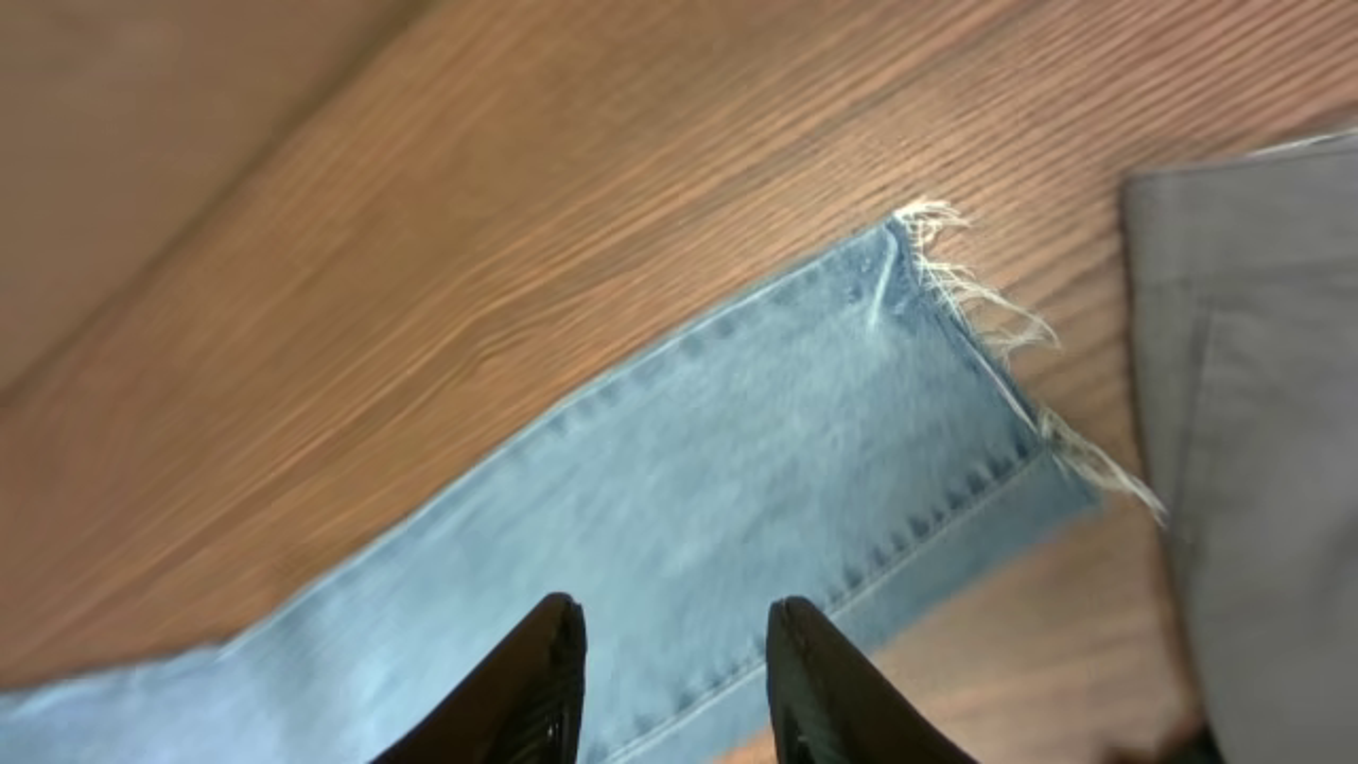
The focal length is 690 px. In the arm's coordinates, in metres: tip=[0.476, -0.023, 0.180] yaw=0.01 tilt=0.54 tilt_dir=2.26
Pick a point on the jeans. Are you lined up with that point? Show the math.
Jeans: at (809, 457)
Spot straight below the gripper: (839, 462)
Error right in the image ≈ -0.012 m
Error up in the image ≈ 0.001 m
Image right, in the arm's axes = (cos(yaw), sin(yaw)) = (cos(0.01), sin(0.01)) = (1.000, 0.010)
Image up, in the arm's axes = (-sin(yaw), cos(yaw)) = (-0.010, 1.000)
Move = error right × image right + error up × image up = -0.012 × (1.000, 0.010) + 0.001 × (-0.010, 1.000) = (-0.012, 0.001) m
New position = tip + move = (0.476, -0.023) + (-0.012, 0.001) = (0.464, -0.022) m
Length of the move = √((-0.012)² + 0.001²) = 0.012 m
Lined up (within 0.02 m)? 0.012 < 0.02, so yes
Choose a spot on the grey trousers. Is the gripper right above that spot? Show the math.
Grey trousers: at (1242, 226)
Spot straight below the gripper: (839, 462)
Error right in the image ≈ 0.123 m
Error up in the image ≈ 0.082 m
Image right, in the arm's axes = (cos(yaw), sin(yaw)) = (cos(0.01), sin(0.01)) = (1.000, 0.010)
Image up, in the arm's axes = (-sin(yaw), cos(yaw)) = (-0.010, 1.000)
Move = error right × image right + error up × image up = 0.123 × (1.000, 0.010) + 0.082 × (-0.010, 1.000) = (0.122, 0.083) m
New position = tip + move = (0.476, -0.023) + (0.122, 0.083) = (0.598, 0.060) m
Length of the move = √(0.122² + 0.083²) = 0.148 m
Lined up (within 0.02 m)? 0.148 ≥ 0.02, so no
